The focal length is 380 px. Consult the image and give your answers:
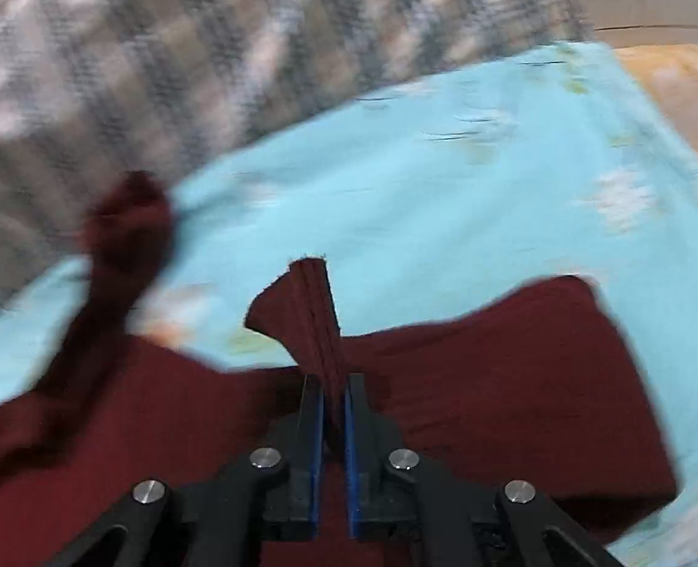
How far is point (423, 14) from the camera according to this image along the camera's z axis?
0.34 m

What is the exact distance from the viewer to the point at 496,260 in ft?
0.79

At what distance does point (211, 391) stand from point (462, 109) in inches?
13.37

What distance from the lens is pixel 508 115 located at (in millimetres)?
318

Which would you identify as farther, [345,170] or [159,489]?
[345,170]

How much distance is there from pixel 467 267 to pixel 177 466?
0.787ft

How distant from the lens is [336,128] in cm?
36.4

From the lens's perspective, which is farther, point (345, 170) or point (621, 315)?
point (345, 170)

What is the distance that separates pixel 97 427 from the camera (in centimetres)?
26.4

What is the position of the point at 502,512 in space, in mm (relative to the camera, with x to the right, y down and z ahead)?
(32, 46, 62)

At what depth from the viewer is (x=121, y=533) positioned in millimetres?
52

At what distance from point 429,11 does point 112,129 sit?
0.39m

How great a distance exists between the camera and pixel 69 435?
27.2cm

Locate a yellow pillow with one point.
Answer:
(695, 94)

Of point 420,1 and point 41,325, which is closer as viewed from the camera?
point 420,1

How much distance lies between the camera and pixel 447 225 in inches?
10.75

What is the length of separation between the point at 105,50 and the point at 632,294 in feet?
1.73

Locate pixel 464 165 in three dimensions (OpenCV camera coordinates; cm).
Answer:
(10.0, -10.2, 30.3)
